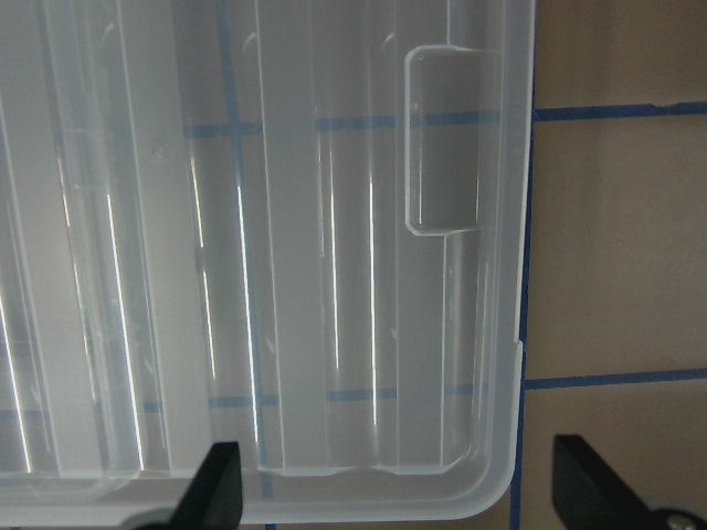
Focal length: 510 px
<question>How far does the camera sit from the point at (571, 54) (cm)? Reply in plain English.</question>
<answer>From the viewpoint of this photo, the point at (571, 54) is 41.1 centimetres away.</answer>
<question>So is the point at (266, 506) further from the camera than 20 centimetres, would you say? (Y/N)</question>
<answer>Y</answer>
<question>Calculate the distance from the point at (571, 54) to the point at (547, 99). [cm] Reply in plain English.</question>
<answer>distance from the point at (571, 54) to the point at (547, 99) is roughly 3.9 centimetres</answer>
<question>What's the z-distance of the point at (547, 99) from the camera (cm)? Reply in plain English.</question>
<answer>The estimated depth of the point at (547, 99) from the camera is 41.8 centimetres.</answer>
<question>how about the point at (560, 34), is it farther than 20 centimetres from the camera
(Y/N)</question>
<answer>Y</answer>
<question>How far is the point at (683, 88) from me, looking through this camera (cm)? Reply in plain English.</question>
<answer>The point at (683, 88) appears at a camera distance of 42.0 centimetres.</answer>
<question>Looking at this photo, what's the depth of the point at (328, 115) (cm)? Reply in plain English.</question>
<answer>The estimated depth of the point at (328, 115) from the camera is 41.6 centimetres.</answer>
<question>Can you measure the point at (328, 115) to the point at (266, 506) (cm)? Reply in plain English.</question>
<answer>The estimated distance from the point at (266, 506) to the point at (328, 115) is 29.0 centimetres.</answer>
